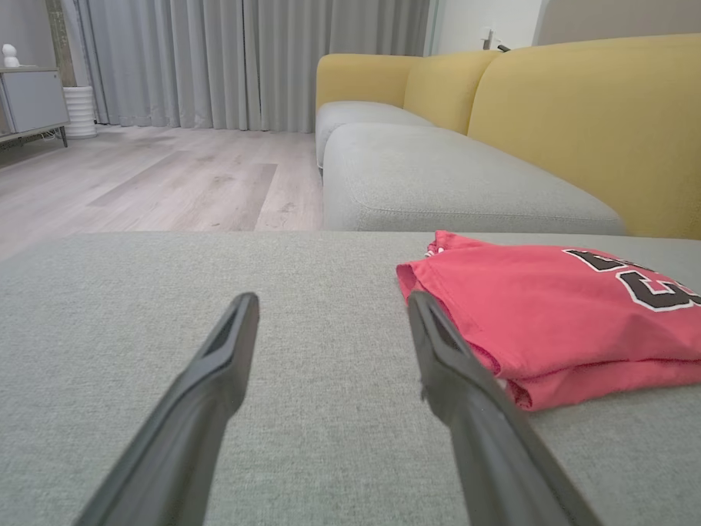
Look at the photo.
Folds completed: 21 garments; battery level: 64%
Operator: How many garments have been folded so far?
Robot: 21 garments
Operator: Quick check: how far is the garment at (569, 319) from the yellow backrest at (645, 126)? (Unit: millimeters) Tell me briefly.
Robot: 751 mm or so.
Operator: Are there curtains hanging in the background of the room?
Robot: Yes, long grey curtains hang at the back.
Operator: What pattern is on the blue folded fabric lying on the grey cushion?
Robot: The fabric is red, with dark characters outlined in white.
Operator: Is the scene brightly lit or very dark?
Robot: The scene is brightly and evenly lit.
